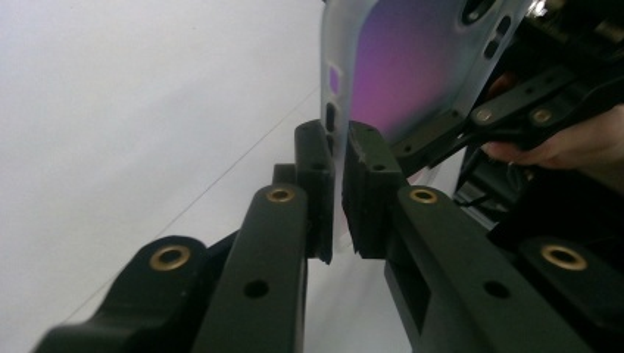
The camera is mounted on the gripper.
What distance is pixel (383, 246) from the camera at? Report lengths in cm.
8.4cm.
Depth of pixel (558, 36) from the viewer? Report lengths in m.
0.145m.
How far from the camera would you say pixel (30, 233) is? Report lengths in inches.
7.5in.
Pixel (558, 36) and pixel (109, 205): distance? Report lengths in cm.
27.3cm.
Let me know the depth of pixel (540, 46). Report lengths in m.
0.152m.
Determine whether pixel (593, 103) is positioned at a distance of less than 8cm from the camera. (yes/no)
No.
